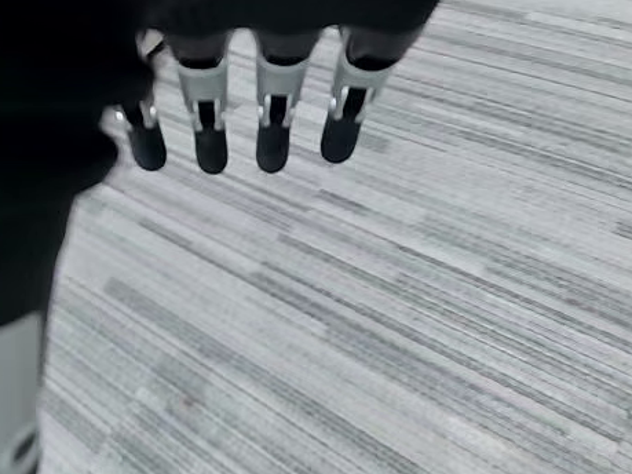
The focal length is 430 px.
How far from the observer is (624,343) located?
1.784 feet

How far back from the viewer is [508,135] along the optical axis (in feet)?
2.22

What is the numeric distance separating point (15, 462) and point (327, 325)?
20.57 inches

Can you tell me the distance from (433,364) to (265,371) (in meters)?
0.20

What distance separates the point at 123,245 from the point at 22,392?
2.138 feet

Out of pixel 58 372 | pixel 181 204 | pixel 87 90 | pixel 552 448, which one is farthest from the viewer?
pixel 181 204

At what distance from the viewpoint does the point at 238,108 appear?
750mm

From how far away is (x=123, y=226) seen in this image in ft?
2.20

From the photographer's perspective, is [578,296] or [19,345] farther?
[578,296]

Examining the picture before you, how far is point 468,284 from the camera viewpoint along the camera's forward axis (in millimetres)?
583

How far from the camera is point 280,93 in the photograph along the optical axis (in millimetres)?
152

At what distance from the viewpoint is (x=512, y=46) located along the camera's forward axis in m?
0.75

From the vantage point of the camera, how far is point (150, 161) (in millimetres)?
165

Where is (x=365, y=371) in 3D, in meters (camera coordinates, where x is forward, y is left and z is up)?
(0.547, -0.058, -0.163)

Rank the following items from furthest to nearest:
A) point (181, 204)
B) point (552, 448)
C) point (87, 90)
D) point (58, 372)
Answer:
1. point (181, 204)
2. point (58, 372)
3. point (552, 448)
4. point (87, 90)

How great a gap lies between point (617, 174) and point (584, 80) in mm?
164

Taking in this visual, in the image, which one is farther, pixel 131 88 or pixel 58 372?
pixel 58 372

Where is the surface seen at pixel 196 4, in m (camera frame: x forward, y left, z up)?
(0.073, 0.021, 0.040)

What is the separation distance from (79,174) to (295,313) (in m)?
0.54

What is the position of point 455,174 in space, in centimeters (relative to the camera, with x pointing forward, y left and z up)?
(65.5, -19.2, 8.9)

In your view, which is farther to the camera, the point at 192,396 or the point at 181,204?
the point at 181,204

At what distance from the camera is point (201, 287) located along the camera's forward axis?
2.006ft

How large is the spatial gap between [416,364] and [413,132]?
0.34 meters
